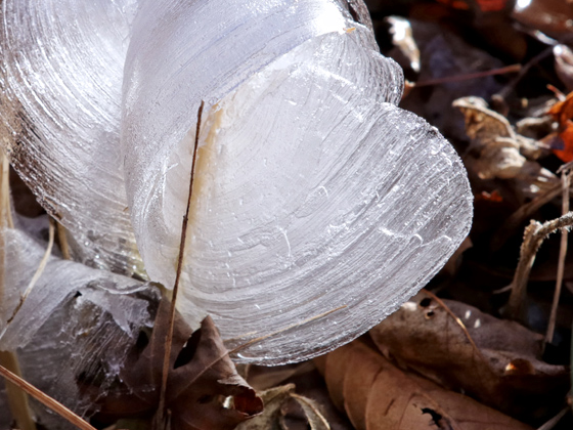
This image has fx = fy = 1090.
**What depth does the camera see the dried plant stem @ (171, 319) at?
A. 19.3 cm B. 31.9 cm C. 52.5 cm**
A

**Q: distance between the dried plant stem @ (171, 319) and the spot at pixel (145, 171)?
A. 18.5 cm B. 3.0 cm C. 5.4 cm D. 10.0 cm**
B

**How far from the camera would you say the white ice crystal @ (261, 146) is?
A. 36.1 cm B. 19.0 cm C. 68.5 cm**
B

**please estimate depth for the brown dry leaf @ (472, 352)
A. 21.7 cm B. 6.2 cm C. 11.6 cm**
A

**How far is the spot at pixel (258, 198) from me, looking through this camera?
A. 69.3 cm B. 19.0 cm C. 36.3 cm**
B

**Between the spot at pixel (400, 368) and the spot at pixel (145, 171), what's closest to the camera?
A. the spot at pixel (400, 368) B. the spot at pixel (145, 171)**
B

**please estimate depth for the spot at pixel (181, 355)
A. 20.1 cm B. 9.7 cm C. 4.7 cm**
A

